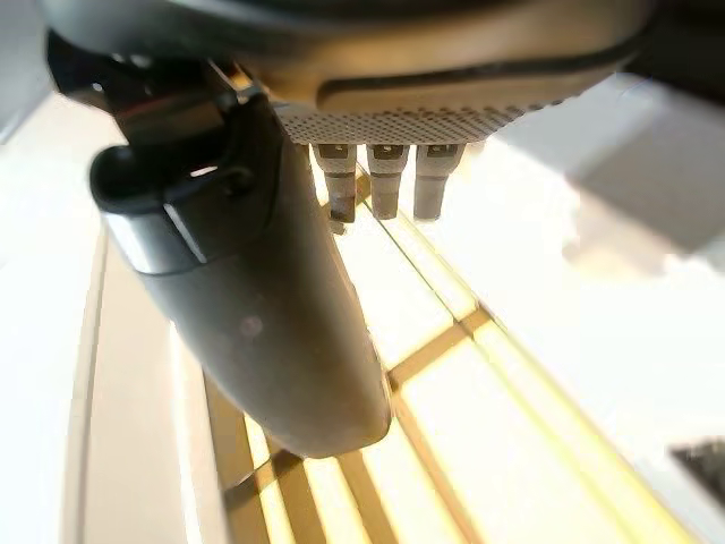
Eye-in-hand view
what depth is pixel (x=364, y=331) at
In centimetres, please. about 8.8 centimetres
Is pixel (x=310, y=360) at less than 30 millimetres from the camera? no
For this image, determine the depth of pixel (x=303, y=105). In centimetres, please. about 6.5 centimetres
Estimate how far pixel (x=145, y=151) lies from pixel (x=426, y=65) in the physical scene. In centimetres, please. about 4.4 centimetres
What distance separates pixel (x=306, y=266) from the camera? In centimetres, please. about 6.5 centimetres
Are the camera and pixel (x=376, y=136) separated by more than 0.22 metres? no
